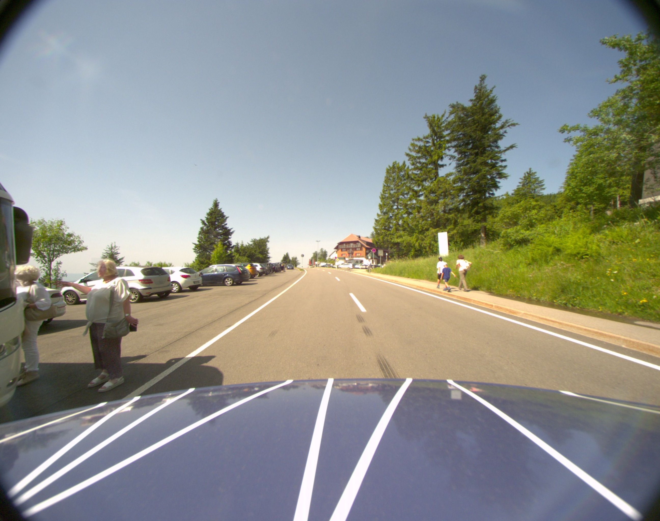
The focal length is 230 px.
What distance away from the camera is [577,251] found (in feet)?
27.3

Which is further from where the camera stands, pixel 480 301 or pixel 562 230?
pixel 562 230

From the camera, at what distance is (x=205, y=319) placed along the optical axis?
282 inches

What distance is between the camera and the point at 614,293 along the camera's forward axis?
6.61 metres

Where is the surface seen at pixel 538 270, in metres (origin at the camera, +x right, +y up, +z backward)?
(8.24, -0.28, -9.22)

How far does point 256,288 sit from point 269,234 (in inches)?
2062

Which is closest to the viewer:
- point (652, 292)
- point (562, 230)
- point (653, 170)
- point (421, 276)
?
point (652, 292)

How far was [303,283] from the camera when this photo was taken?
17.7 metres

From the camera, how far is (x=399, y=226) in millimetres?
39321

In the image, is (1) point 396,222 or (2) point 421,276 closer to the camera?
(2) point 421,276

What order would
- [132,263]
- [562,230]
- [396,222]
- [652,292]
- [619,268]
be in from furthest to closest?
[396,222] > [132,263] > [562,230] > [619,268] > [652,292]

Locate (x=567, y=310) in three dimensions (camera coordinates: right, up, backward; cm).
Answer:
(719, -144, -707)

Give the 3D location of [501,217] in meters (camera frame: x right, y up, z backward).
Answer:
(9.00, 2.38, -12.23)

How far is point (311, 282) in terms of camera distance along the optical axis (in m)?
18.6

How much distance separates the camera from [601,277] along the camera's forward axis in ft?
23.6

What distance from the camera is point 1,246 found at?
213cm

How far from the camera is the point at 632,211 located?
870cm

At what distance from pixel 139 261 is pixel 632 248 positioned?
4435cm

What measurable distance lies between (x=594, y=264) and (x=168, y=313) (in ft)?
47.4

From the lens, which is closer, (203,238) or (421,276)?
(421,276)

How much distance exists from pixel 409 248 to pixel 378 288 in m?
26.1

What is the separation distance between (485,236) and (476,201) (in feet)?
15.0

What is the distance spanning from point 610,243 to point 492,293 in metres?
3.93
